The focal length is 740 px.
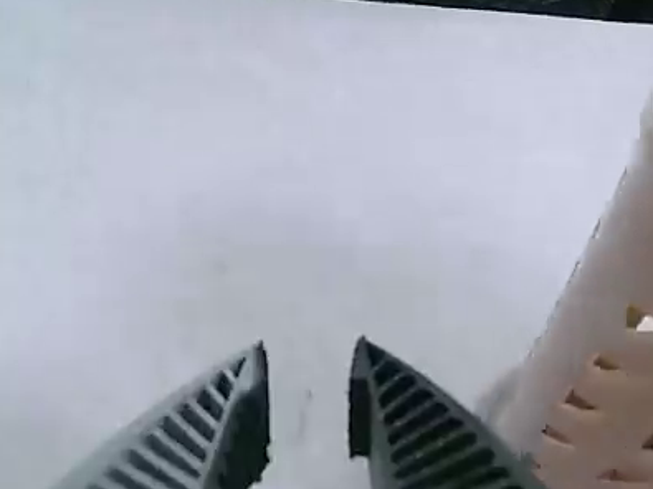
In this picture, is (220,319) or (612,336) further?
(220,319)

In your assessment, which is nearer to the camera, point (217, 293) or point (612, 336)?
point (612, 336)

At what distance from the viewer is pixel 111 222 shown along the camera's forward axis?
0.288m

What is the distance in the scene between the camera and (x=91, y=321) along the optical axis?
264 mm

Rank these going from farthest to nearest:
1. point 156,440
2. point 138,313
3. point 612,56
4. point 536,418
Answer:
point 612,56, point 138,313, point 536,418, point 156,440

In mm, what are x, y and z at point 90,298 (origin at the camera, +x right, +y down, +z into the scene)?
(-86, 19, 270)

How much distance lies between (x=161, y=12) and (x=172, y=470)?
30.5cm

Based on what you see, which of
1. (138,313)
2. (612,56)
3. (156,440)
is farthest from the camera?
(612,56)

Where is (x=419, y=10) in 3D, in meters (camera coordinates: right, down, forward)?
(0.048, -0.122, 0.387)

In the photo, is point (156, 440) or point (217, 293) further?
point (217, 293)

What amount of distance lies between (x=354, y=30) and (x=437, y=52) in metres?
0.042

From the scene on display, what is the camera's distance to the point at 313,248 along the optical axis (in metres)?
0.290

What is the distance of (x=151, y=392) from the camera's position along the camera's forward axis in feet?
0.825

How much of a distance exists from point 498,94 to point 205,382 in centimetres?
26.6

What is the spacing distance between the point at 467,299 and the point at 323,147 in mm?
91

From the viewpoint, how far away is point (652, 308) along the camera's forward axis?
0.113 m

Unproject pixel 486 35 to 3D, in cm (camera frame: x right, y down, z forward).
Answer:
(8.1, -10.6, 37.9)

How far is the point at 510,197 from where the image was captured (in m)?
0.311

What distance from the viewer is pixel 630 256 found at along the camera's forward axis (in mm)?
117

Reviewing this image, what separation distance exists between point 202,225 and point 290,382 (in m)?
0.074

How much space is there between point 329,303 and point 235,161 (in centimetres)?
7.6

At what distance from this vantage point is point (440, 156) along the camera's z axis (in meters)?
0.321

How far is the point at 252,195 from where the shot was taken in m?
0.301
